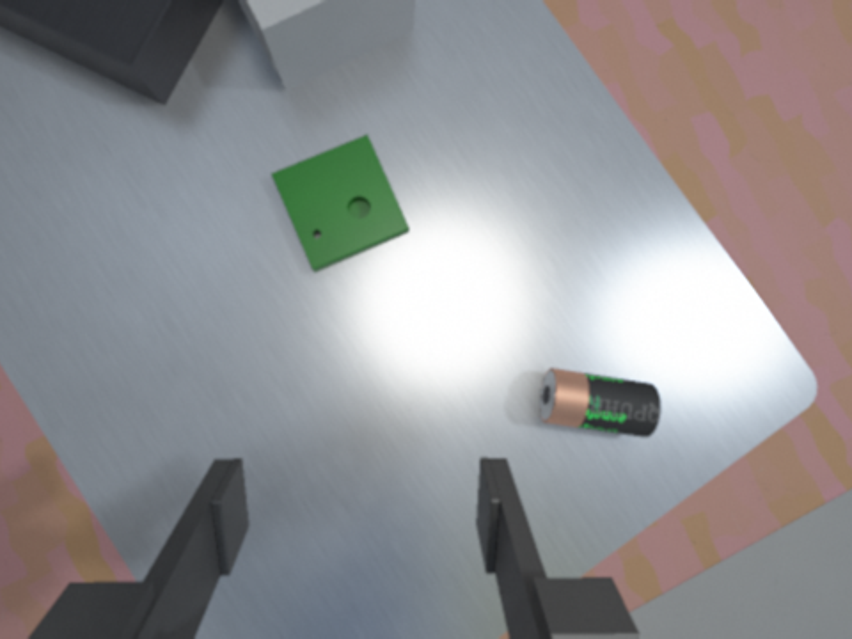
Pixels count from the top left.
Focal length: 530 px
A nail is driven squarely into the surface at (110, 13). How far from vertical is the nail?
0 deg

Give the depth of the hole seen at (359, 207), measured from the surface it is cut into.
10 millimetres

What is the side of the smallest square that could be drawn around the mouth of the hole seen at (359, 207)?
14 millimetres

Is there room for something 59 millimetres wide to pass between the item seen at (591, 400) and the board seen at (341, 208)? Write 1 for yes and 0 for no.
1

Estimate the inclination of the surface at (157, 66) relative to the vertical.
0 deg

